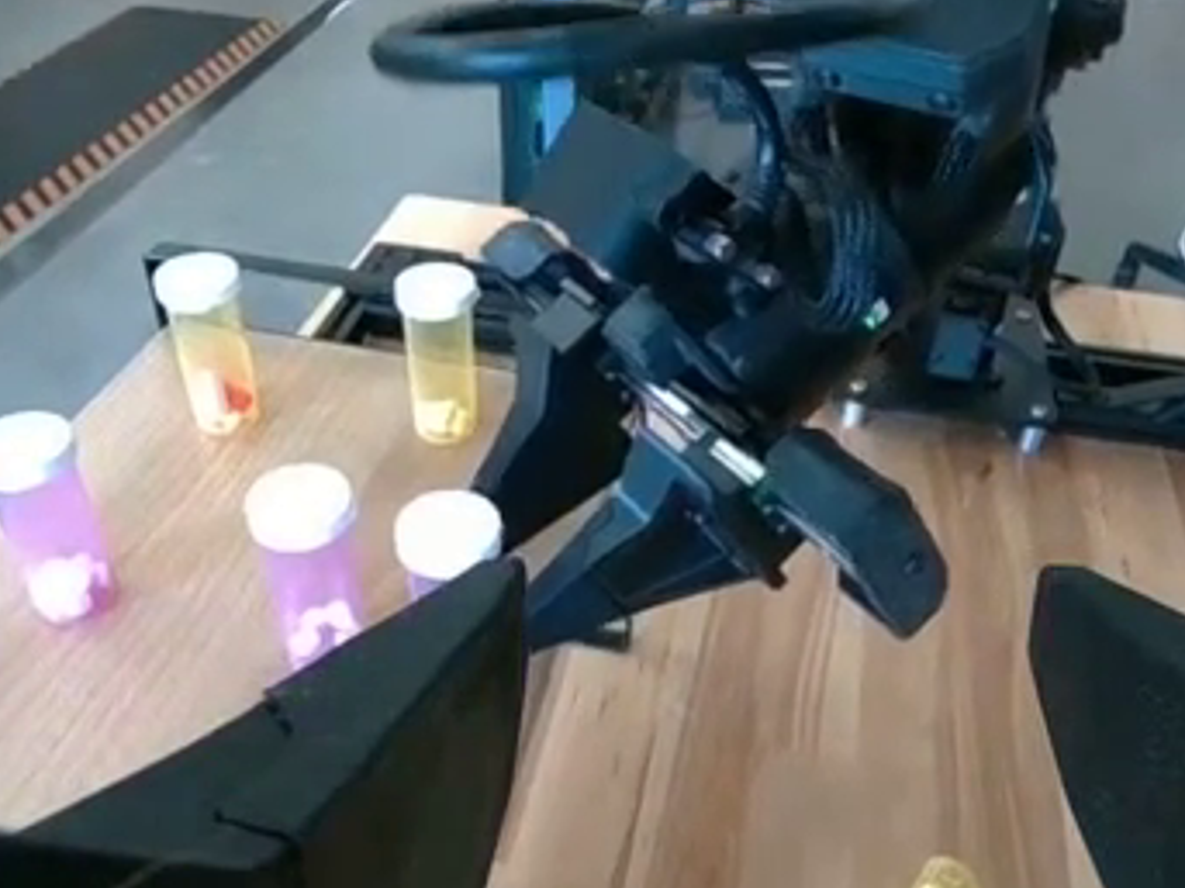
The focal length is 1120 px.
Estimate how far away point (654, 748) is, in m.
0.481
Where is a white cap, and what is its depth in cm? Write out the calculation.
Position in the image: (298, 506)
Edge pixels: (243, 507), (354, 507)
Span in the image = 354 − 243 = 111 px
Real span ≈ 2.8 cm
Distance = focal length × real span ÷ span in the image = 1120 × 2.8 ÷ 111 = 28.3 cm
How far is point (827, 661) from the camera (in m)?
0.524
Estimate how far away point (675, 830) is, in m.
0.451
